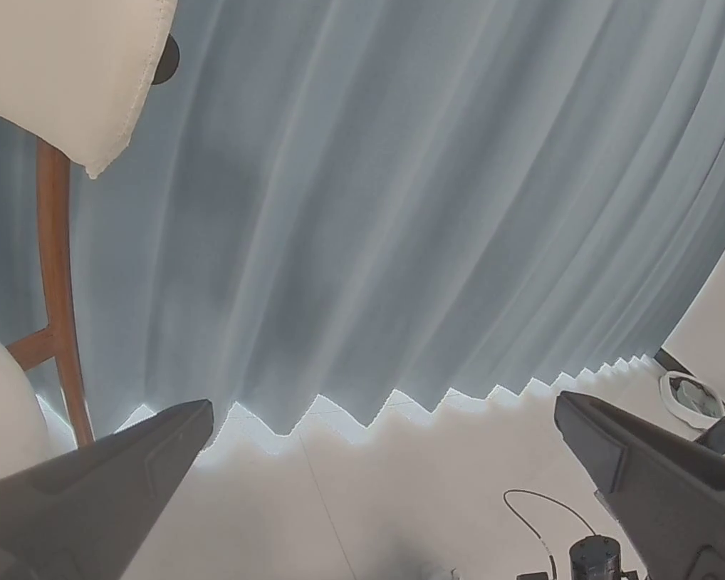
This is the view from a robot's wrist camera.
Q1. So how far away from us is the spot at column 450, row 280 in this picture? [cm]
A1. Maybe 65.9 cm.

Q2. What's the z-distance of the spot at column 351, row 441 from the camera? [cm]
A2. Depth: 85.7 cm.

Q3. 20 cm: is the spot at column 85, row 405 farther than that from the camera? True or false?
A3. true

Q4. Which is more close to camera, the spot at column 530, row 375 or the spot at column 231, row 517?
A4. the spot at column 231, row 517

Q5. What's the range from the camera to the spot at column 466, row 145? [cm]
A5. Maybe 56.2 cm.

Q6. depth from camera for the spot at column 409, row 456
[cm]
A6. About 87.6 cm.

